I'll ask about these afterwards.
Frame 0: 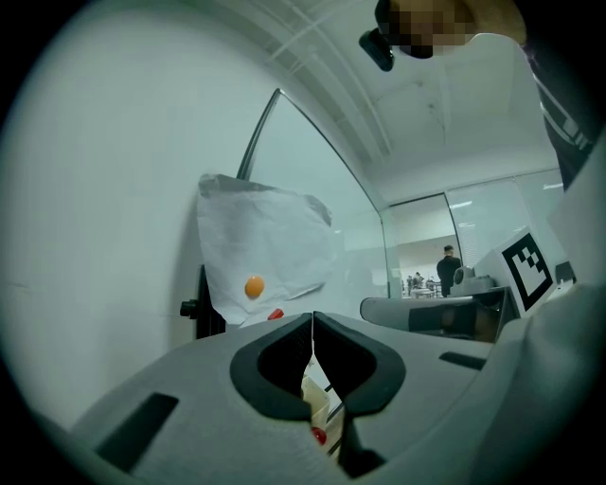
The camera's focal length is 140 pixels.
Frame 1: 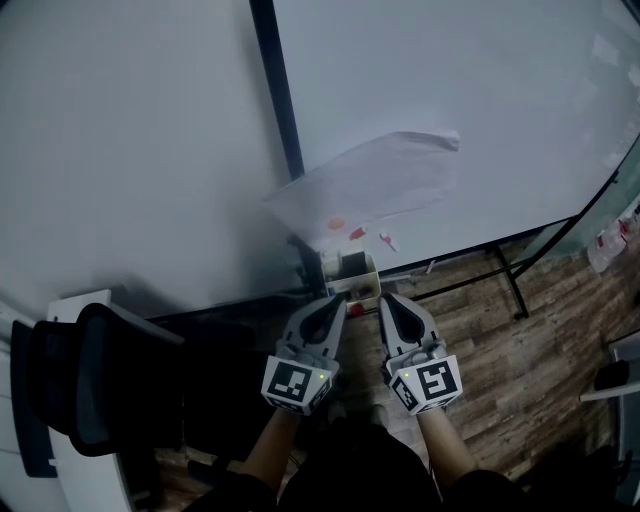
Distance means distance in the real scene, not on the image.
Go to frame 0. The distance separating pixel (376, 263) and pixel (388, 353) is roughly 2.9 feet.
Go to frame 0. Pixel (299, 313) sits 0.9 feet from the camera.
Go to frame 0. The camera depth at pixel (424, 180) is 6.1 feet.
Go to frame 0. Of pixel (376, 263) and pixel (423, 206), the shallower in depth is pixel (376, 263).
